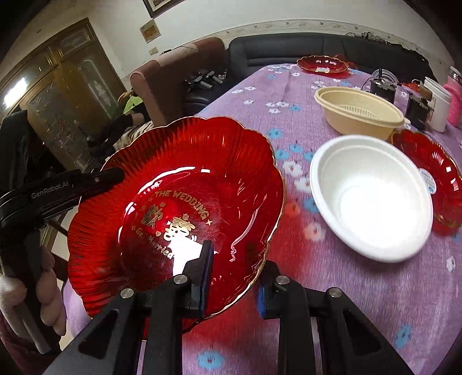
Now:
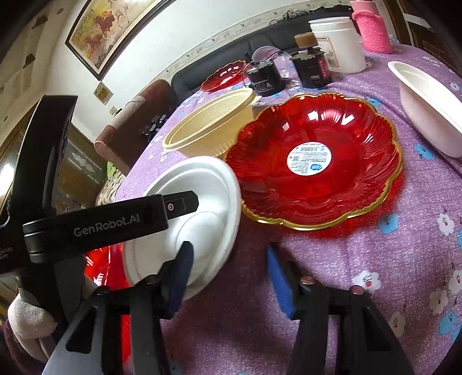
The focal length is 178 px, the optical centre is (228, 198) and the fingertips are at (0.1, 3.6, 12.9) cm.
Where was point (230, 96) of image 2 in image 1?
[373, 98]
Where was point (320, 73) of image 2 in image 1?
[424, 121]
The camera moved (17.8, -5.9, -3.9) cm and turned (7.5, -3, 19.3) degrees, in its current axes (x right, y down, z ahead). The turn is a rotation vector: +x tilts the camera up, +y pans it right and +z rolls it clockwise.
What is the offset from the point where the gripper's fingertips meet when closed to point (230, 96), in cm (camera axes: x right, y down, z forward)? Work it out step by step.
Match in image 1: (373, 98)
Lens distortion: too large to triangulate
Estimated depth ≈ 24.8 cm
Right of the camera ≈ 0.4 cm
Down from the camera ≈ -16.3 cm
Offset = (right, down, depth) - fingertips = (0.4, -16.3, 24.8) - (0.1, 3.6, 12.9) = (0.3, -19.9, 11.9) cm
Between the fingers? no
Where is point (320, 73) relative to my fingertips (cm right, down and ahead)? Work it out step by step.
Match in image 1: (424, 121)
Lens distortion: too large to triangulate
Estimated depth ≈ 18.9 cm
Right of the camera ≈ 13.8 cm
Down from the camera ≈ -18.7 cm
Offset = (right, down, depth) - fingertips = (13.8, -18.7, 18.9) - (0.1, 3.6, 12.9) = (13.7, -22.3, 6.0) cm
Between the fingers? no
